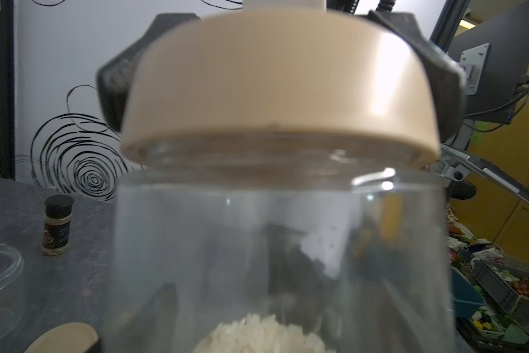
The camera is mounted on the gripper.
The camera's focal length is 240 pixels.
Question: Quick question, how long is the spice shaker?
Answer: 11.4 cm

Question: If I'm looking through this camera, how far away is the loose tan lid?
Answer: 32.6 cm

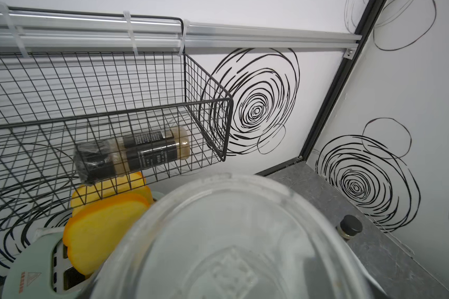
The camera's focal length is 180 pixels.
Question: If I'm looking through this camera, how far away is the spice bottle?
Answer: 17.9 cm

